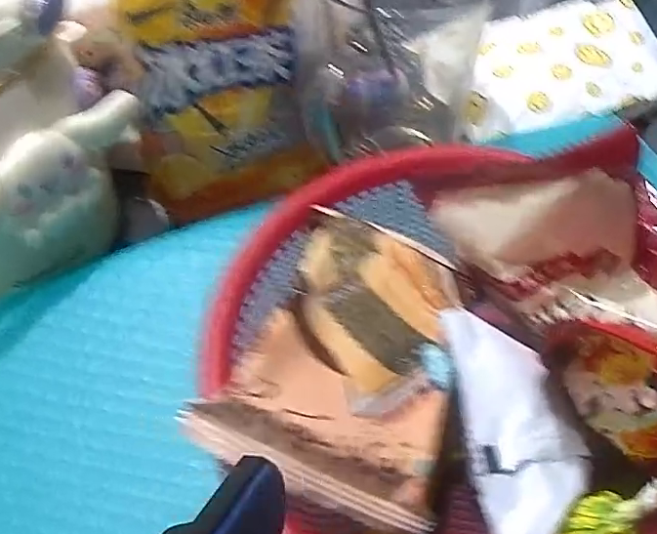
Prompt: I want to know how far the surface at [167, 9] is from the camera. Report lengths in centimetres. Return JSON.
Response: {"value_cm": 22.9}

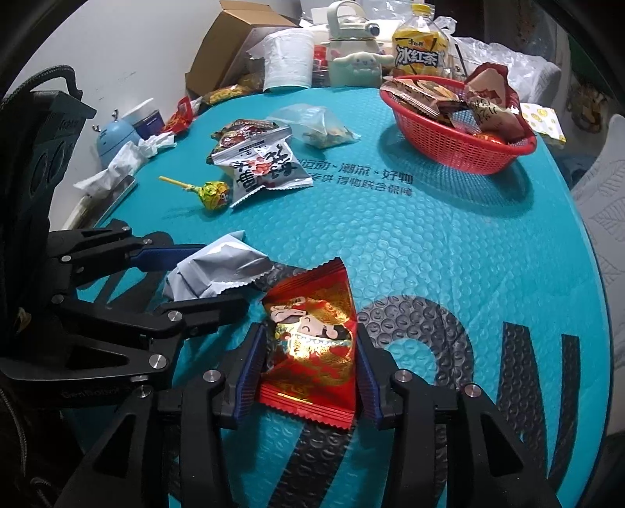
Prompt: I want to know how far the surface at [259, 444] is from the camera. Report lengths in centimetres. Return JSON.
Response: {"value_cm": 9.8}

